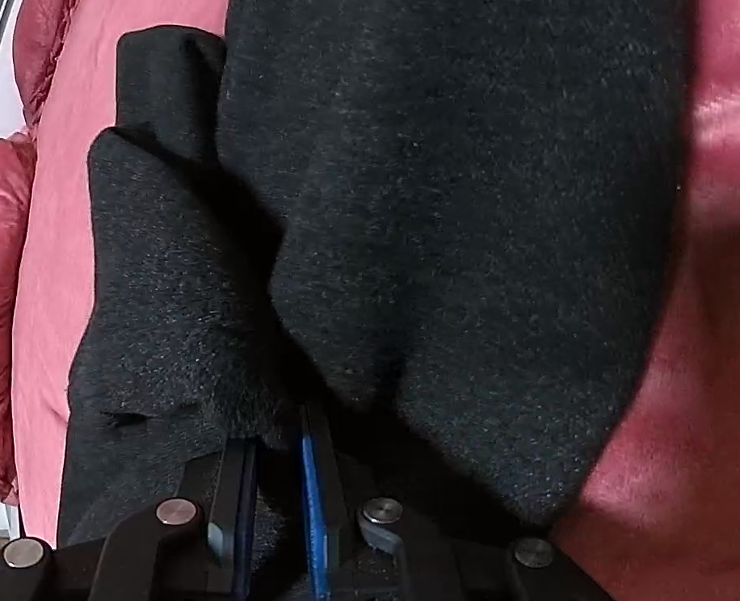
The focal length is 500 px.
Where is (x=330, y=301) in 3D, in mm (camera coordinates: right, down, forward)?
(-9, 0, 111)

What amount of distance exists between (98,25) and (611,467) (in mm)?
696

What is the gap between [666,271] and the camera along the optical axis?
8.2 cm

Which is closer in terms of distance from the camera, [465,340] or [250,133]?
[465,340]

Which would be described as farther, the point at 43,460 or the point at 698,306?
the point at 43,460

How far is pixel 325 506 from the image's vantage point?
78 mm

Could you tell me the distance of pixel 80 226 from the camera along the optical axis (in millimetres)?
384

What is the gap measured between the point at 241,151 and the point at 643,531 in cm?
15.7

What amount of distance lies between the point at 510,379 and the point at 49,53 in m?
1.348

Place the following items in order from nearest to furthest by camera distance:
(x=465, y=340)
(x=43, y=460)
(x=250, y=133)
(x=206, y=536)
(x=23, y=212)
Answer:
(x=206, y=536) < (x=465, y=340) < (x=250, y=133) < (x=43, y=460) < (x=23, y=212)

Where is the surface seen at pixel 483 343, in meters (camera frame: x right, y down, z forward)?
(0.023, 0.009, 0.098)

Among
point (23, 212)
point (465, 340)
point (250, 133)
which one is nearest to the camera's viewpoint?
point (465, 340)

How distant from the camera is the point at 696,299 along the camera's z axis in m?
0.078

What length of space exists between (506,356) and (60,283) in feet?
1.593

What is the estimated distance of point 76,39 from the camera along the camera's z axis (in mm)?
673

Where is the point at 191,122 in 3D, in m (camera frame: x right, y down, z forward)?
(-0.063, -0.065, 0.164)

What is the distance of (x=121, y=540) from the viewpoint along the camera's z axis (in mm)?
64

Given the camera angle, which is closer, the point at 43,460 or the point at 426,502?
the point at 426,502

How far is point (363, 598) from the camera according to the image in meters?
0.064

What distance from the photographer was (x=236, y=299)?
0.387 feet

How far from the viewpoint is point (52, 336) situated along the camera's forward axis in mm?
455

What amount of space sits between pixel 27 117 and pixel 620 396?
1503 millimetres
